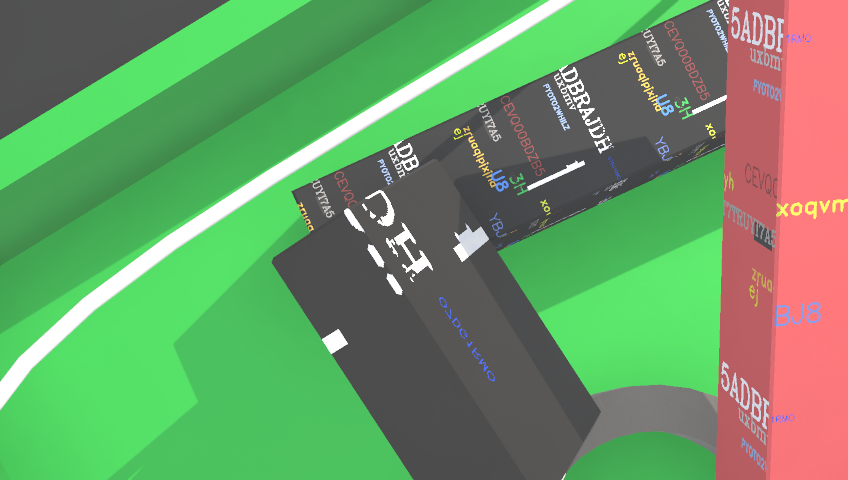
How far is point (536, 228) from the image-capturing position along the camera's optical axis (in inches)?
17.31

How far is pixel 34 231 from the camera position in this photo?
444mm

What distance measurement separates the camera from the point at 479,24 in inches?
18.39

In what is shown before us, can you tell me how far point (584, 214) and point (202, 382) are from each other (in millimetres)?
139

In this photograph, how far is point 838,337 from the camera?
35.1cm

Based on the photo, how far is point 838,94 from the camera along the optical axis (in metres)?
0.334

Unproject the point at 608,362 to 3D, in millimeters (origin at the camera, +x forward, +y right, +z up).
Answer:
(452, 61, -41)

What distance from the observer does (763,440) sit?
359mm

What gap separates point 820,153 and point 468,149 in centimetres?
11.6

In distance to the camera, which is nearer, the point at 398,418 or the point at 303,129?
the point at 398,418

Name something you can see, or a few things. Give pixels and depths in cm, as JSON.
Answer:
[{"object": "box", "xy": [439, 336], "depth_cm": 34.3}]

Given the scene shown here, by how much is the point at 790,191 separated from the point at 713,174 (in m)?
0.123

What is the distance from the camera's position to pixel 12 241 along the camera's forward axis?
44.0 centimetres

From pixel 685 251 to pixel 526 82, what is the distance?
3.09 inches

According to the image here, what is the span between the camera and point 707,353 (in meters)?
0.453

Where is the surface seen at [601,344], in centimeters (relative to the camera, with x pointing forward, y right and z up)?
(45.3, 5.9, -3.5)

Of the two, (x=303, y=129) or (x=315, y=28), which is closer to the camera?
(x=315, y=28)

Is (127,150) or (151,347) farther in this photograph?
(151,347)
